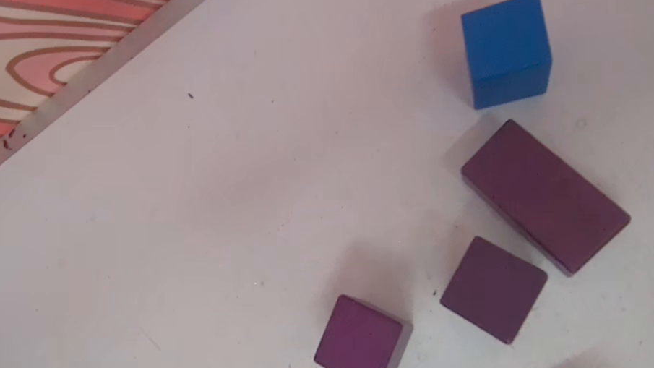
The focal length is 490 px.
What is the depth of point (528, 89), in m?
0.213
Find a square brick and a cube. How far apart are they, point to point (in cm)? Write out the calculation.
Square brick: at (358, 353), depth ~ 20.4 cm
Cube: at (504, 30), depth ~ 20.0 cm
Offset in the image plane ~ 13.8 cm
Depth offset = 20.4 - 20.0 = 0.4 cm
Straight-line distance = sqrt(offset in the image plane**2 + depth offset**2) = sqrt(13.8**2 + 0.4**2) = 13.8 cm
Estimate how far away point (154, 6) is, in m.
0.344
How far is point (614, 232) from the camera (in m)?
0.186
